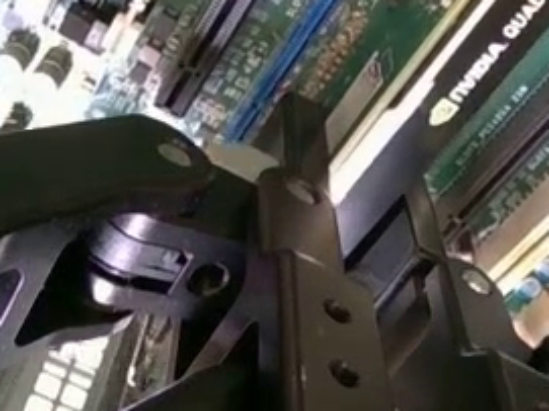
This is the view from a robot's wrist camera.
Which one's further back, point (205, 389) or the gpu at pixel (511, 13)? The gpu at pixel (511, 13)
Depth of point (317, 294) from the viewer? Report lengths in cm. 9.3 centimetres
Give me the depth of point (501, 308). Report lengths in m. 0.125 metres
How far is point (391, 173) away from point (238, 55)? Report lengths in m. 0.077 metres
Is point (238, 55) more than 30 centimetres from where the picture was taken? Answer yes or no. No
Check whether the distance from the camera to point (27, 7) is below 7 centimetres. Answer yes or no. No
